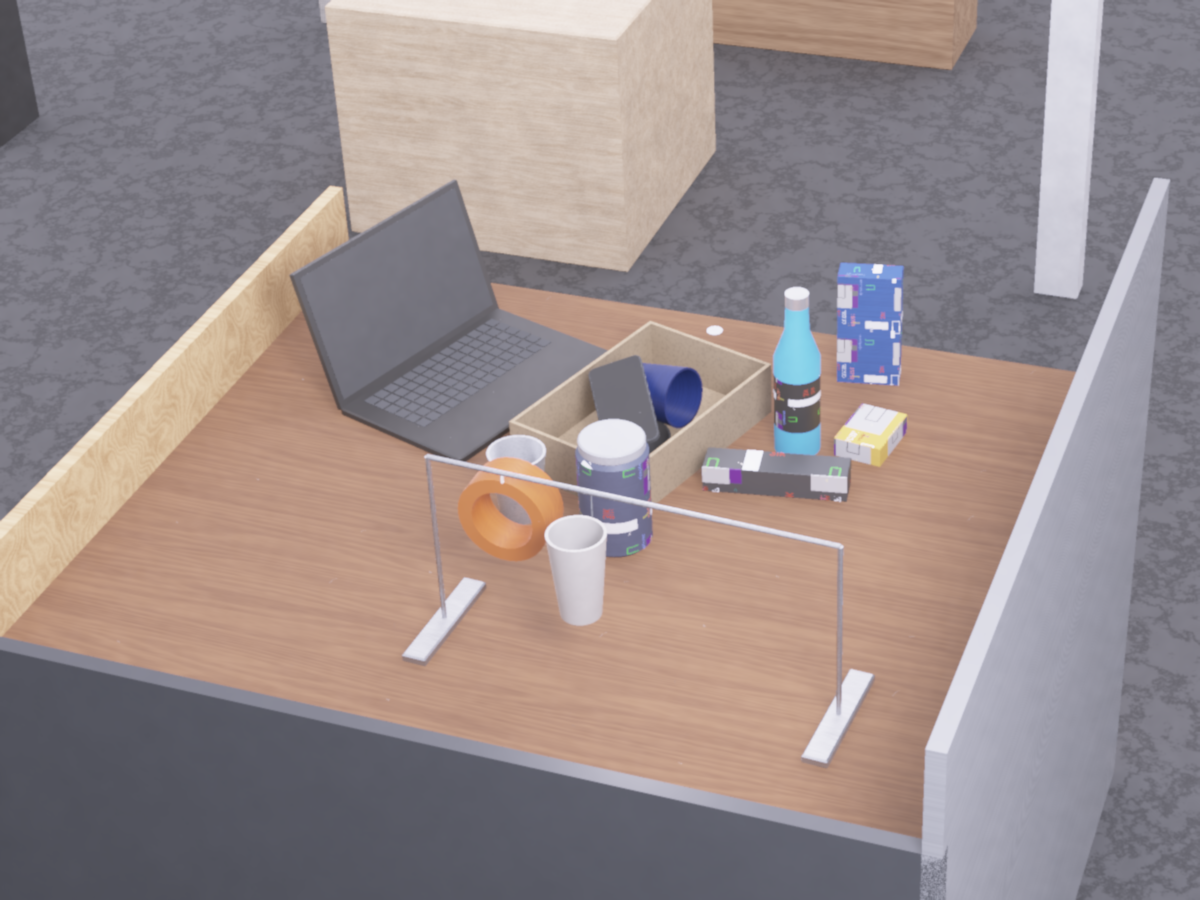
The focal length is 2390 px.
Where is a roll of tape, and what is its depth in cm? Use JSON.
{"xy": [497, 527], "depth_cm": 275.7}
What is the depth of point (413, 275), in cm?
330.8
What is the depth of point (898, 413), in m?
3.122
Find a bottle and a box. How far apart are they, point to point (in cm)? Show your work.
Bottle: at (797, 381), depth: about 302.8 cm
Box: at (776, 474), depth: about 300.8 cm
Gap across the image: about 12.1 cm
Depth gap = 302.8 - 300.8 = 2.0 cm
Distance = sqrt(gap across the image^2 + depth gap^2) = sqrt(12.1^2 + 2.0^2) = 12.3 cm
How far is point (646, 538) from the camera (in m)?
2.937
